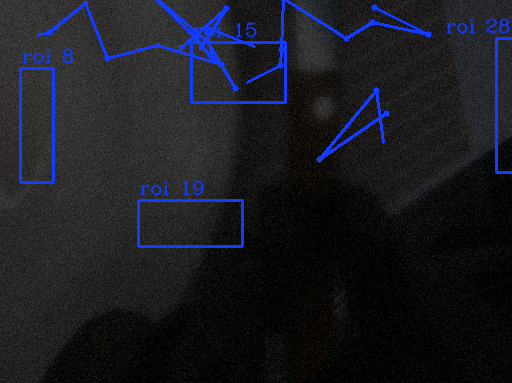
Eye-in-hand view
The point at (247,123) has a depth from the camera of 14.6 cm.
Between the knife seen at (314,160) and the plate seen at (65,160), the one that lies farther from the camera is the plate.
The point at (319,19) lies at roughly 8.0 cm from the camera.
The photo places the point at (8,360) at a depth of 10.6 cm.
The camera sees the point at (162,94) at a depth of 10.4 cm.
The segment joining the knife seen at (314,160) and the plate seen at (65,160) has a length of 8.0 cm.
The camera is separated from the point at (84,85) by 11.1 cm.
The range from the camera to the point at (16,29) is 10.7 cm.
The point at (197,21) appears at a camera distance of 9.9 cm.
